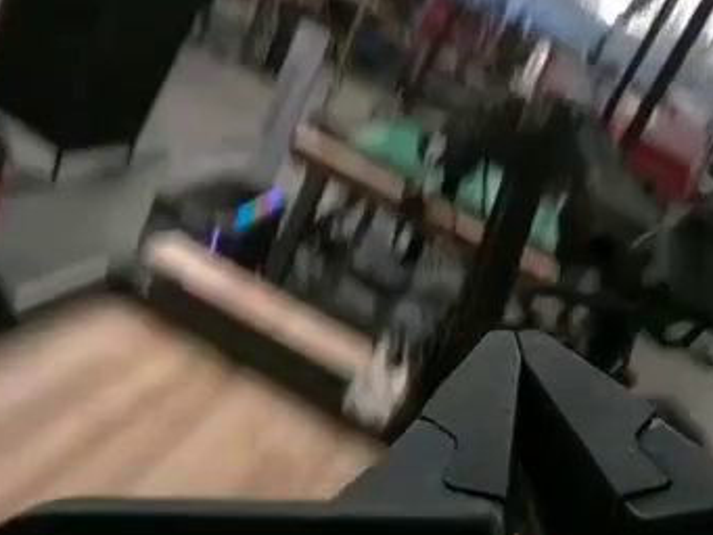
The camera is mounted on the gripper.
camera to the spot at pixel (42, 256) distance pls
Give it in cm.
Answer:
Somewhere near 241.3 cm.
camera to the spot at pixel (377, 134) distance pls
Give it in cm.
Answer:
Somewhere near 214.5 cm.
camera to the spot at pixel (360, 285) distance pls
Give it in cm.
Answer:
Somewhere near 257.8 cm.
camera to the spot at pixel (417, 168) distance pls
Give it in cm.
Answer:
Somewhere near 189.3 cm.
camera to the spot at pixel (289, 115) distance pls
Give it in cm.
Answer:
Somewhere near 345.2 cm.
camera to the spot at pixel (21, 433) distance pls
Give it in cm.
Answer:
Somewhere near 56.0 cm.
